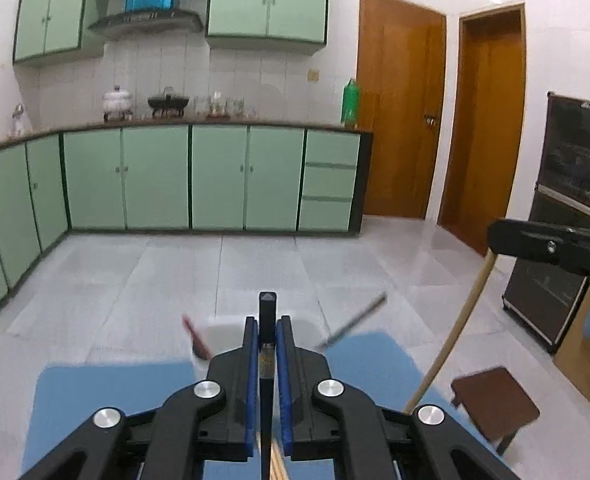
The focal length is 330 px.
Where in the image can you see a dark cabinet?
(572,210)

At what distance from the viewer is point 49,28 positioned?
1.399 meters

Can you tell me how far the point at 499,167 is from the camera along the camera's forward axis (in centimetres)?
216.7

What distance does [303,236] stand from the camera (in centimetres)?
229.2

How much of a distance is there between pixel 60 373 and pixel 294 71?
2460 millimetres

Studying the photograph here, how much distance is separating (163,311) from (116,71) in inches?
76.36

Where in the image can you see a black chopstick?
[266,411]

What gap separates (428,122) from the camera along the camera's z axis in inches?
102.65

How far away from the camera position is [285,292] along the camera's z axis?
1604 millimetres

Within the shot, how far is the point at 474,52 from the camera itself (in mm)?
2204

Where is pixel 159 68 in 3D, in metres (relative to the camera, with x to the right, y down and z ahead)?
(-1.006, -1.318, 2.073)

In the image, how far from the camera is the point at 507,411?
661mm

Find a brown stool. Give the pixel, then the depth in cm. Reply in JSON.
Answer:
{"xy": [496, 398], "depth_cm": 71.0}

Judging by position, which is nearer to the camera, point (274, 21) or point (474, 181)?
point (274, 21)

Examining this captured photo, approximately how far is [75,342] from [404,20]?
3.153 metres

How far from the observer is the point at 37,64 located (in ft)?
5.392

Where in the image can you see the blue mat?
[97,401]

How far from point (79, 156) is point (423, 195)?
2876 mm

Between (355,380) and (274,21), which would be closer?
(355,380)

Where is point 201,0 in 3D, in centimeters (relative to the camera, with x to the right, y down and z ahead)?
(-66.2, -183.4, 190.9)

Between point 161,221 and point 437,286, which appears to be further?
point 161,221
